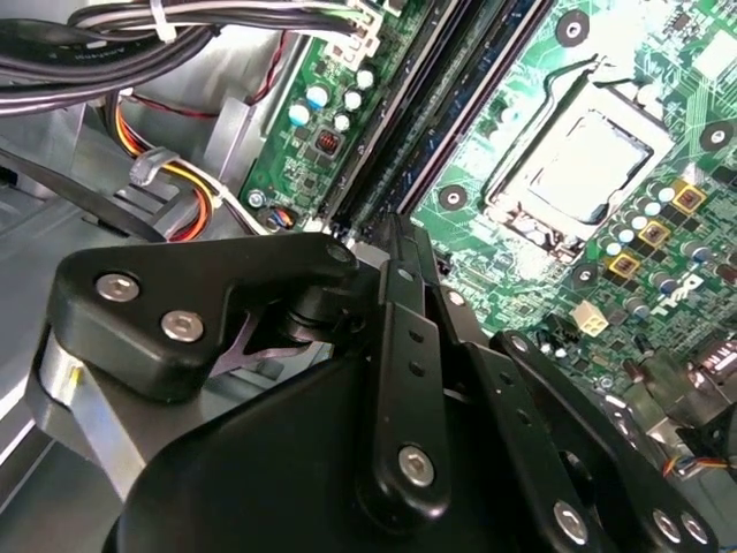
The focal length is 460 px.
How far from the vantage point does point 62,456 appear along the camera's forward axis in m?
0.180

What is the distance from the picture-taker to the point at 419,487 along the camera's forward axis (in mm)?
60

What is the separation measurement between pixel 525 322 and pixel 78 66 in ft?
0.677

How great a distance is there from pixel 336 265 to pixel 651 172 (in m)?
0.153

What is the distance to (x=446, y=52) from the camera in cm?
16.3

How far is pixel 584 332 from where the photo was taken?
0.231 metres

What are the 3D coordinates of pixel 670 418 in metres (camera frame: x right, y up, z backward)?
(0.147, -0.070, -0.219)

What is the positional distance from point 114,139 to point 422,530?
16.1cm

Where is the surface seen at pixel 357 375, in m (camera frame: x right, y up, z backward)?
(-0.002, -0.019, -0.085)

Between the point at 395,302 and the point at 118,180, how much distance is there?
0.155 m

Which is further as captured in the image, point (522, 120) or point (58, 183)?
point (522, 120)

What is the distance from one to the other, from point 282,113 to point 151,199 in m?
0.075

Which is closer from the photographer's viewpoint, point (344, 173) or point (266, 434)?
point (266, 434)

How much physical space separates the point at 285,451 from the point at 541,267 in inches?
6.99

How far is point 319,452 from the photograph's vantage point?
0.219ft

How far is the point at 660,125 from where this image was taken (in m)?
0.174

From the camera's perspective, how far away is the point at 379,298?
105 millimetres

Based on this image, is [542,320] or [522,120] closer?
[522,120]

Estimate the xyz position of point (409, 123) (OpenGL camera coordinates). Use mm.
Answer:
(16, 58, -176)

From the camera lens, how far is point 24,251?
0.127m

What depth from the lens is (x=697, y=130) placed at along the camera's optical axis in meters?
0.179

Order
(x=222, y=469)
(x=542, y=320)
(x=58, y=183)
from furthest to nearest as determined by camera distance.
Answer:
(x=542, y=320)
(x=58, y=183)
(x=222, y=469)

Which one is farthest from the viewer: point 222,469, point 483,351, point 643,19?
point 643,19
